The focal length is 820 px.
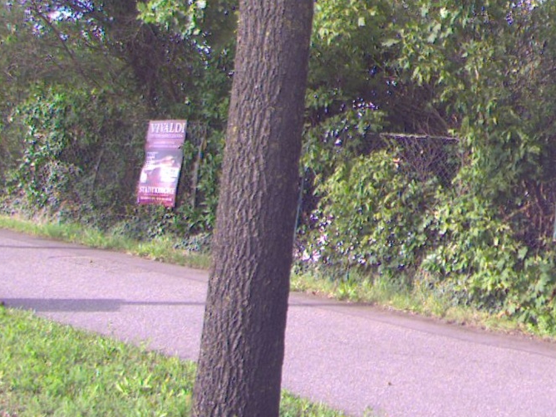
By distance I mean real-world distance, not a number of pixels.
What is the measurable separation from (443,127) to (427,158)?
2.35 feet

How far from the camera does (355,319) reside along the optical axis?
8032mm

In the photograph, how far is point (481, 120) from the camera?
9.08 meters

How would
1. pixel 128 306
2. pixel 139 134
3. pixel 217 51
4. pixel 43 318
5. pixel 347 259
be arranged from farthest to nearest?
pixel 139 134, pixel 347 259, pixel 128 306, pixel 43 318, pixel 217 51

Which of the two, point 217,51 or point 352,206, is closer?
point 217,51

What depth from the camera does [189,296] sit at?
8.93m

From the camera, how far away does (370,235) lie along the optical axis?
9.31m

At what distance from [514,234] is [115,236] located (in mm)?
6581

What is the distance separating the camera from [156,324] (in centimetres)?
725

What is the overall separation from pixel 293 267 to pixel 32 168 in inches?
470

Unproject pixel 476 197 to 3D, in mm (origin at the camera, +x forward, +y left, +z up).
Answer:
(8949, -2188, 127)

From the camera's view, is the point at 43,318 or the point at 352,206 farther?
the point at 352,206

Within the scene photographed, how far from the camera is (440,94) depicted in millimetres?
9579

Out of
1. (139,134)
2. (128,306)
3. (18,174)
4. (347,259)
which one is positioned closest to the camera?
(128,306)

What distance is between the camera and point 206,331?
7.13 metres

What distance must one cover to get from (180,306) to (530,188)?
4352 millimetres

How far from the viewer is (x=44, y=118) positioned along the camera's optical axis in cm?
1459

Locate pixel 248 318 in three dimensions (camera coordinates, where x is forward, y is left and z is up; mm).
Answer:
(7681, 243, -960)

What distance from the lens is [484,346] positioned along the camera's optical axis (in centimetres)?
701

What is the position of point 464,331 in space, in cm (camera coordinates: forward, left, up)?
(771, -177, -113)

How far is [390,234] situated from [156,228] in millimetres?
4291

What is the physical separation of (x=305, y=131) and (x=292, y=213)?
0.34 m

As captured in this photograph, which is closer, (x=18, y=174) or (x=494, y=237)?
(x=494, y=237)
